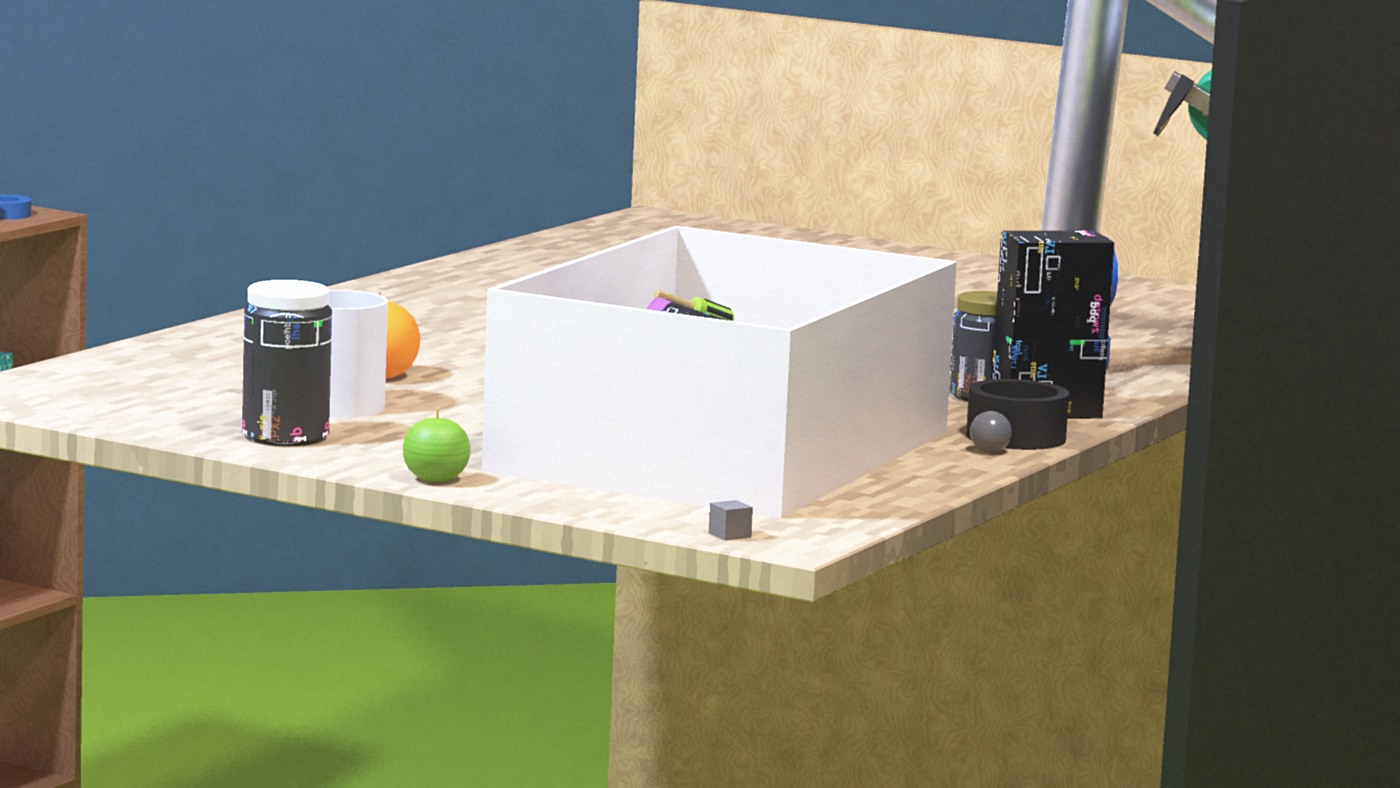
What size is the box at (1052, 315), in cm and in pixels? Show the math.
True size ≈ 15.0 cm
Edges: (1048, 382), (1058, 231)
Size in the image = √((1058 - 1048)² + (382 - 231)²) = 151 px
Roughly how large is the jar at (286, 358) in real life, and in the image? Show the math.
True size ≈ 15.3 cm
Edges: (285, 445), (288, 280)
Size in the image = √((288 - 285)² + (445 - 280)²) = 165 px
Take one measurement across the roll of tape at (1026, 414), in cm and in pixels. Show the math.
True size ≈ 9.6 cm
Edges: (967, 411), (1067, 417)
Size in the image = √((1067 - 967)² + (417 - 411)²) = 100 px
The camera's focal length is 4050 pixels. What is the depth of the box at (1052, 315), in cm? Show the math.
Depth = focal length × true size / size in the image = 4050 × 15.0 / 151 = 402.3 cm
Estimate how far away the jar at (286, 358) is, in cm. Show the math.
Depth = focal length × true size / size in the image = 4050 × 15.3 / 165 = 375.5 cm
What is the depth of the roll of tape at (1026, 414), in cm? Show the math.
Depth = focal length × true size / size in the image = 4050 × 9.6 / 100 = 388.8 cm
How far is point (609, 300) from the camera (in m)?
3.904
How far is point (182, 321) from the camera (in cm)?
645.7
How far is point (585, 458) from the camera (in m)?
3.665
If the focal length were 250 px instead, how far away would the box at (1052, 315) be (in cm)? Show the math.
Depth = focal length × true size / size in the image = 250 × 15.0 / 151 = 24.8 cm
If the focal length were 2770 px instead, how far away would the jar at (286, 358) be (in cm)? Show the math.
Depth = focal length × true size / size in the image = 2770 × 15.3 / 165 = 256.9 cm
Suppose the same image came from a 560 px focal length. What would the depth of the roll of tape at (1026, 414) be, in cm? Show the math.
Depth = focal length × true size / size in the image = 560 × 9.6 / 100 = 53.8 cm
